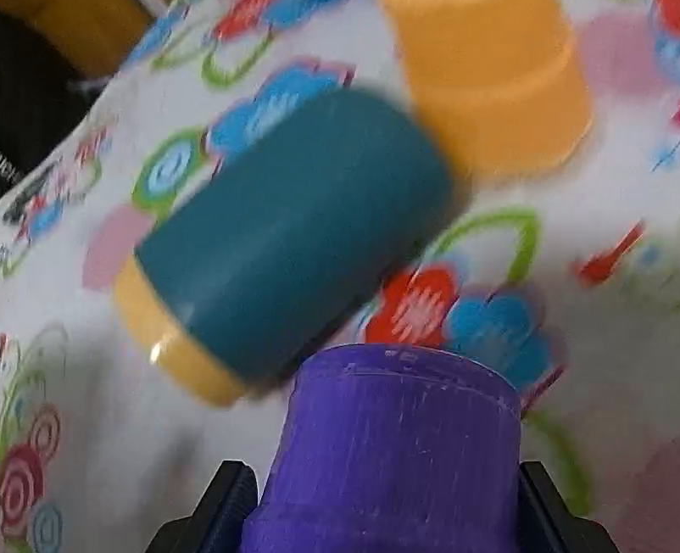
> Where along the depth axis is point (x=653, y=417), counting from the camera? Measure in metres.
Roughly 0.124m from the viewpoint.
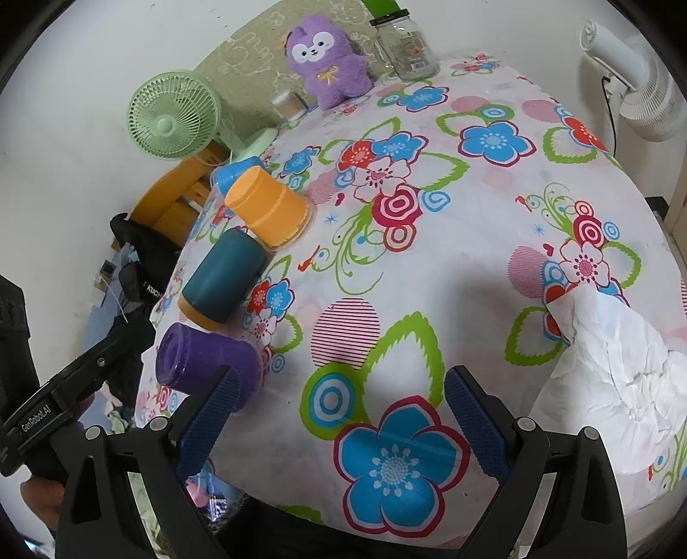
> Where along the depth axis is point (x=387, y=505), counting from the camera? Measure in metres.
Roughly 0.120m from the viewpoint.
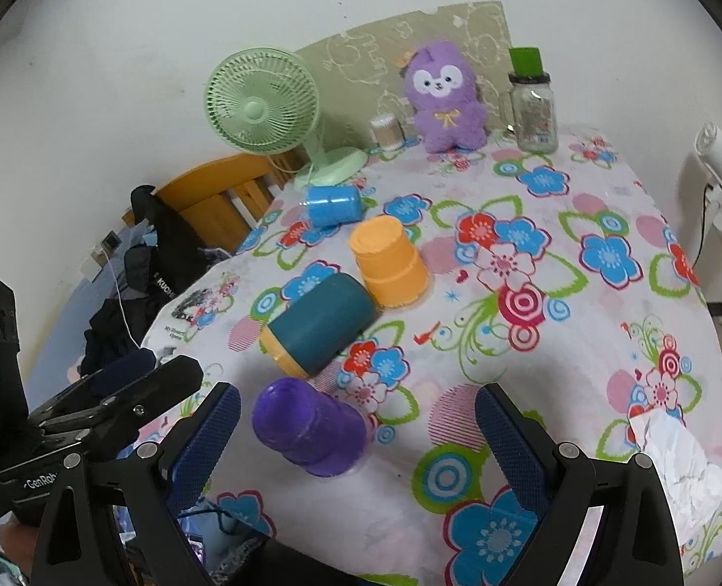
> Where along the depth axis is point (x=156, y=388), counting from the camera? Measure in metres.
Roughly 0.102m from the viewpoint.
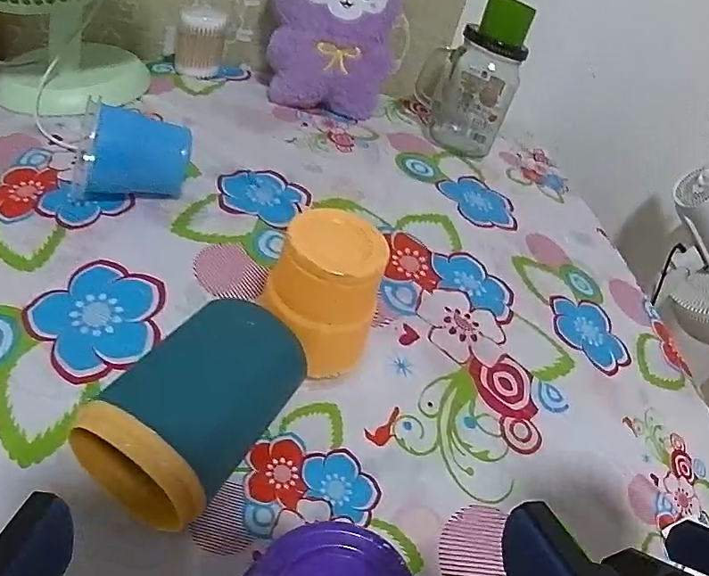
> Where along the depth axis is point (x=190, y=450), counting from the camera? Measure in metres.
Roughly 0.196m from the viewpoint.
